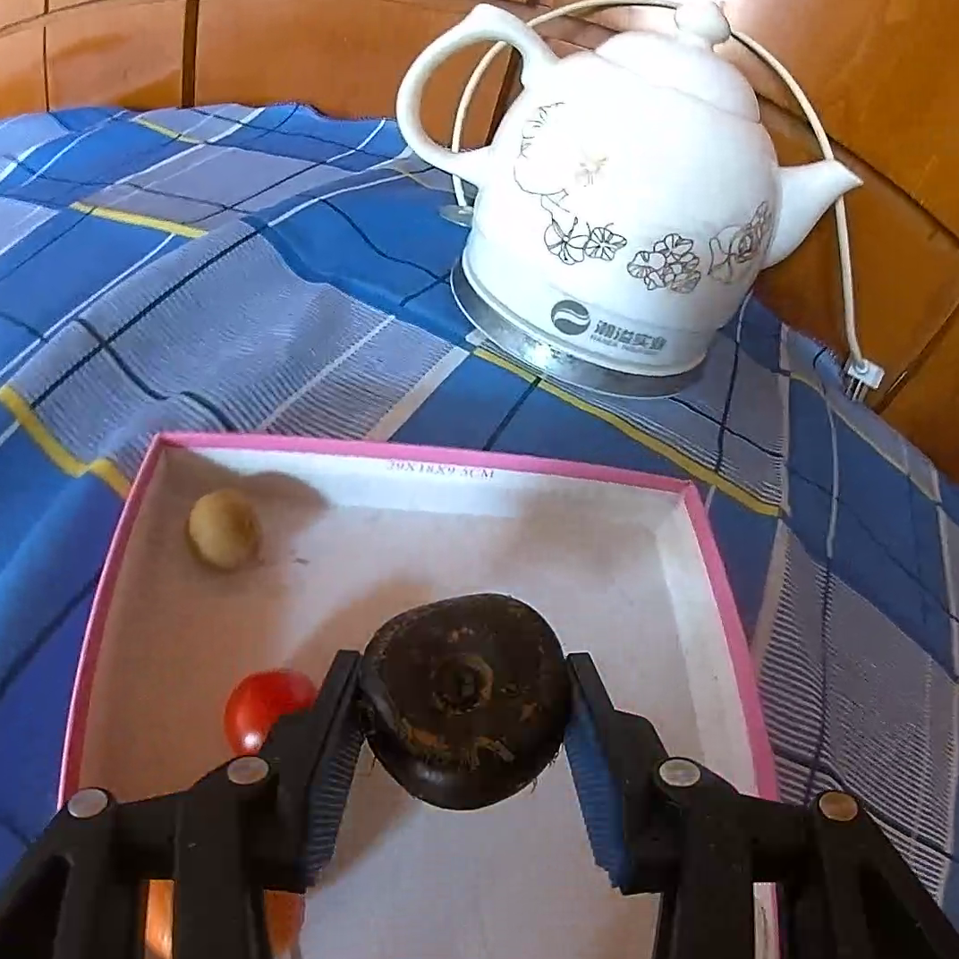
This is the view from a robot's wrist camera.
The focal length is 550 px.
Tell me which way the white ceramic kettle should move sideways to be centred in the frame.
left
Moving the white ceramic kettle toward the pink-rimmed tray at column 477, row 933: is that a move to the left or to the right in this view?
left
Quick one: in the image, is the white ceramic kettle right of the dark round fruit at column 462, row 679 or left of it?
right
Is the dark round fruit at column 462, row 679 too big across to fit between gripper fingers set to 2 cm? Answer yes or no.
yes
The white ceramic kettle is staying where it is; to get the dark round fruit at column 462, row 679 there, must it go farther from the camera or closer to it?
farther
